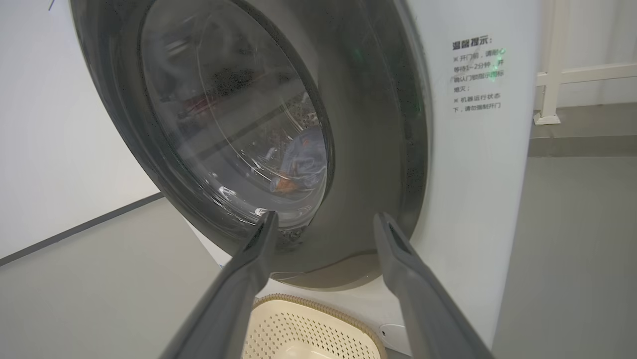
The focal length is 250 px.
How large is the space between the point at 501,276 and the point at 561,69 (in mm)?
765

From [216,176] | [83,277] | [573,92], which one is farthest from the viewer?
[83,277]

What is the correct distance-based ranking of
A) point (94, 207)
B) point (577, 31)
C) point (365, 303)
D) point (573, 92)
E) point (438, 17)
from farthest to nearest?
point (94, 207)
point (573, 92)
point (577, 31)
point (365, 303)
point (438, 17)

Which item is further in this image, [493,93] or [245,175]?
[245,175]

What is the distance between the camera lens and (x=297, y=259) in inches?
11.66

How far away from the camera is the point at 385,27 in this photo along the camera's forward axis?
0.420ft

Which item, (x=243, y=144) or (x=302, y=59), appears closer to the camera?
(x=302, y=59)

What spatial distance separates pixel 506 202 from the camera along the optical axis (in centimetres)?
18.0

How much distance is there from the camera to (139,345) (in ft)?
1.927

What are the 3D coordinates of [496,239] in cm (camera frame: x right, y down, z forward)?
(15.0, 5.1, 20.0)

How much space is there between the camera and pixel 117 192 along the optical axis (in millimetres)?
1297

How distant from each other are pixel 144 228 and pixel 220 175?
0.963 meters

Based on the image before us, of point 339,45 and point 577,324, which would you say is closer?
point 339,45

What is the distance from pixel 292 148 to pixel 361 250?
9.52 inches

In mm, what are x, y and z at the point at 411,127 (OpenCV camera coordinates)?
(58, -31, 152)

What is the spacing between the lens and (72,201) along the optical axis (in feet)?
3.858

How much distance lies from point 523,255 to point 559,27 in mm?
599

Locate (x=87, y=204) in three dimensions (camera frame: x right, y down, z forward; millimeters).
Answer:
(-1208, 140, 1221)

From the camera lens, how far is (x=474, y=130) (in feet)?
0.537

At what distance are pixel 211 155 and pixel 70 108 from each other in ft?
3.975

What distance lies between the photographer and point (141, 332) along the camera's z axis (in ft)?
2.030

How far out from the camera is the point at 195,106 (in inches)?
14.99

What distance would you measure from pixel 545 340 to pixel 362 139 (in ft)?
1.561
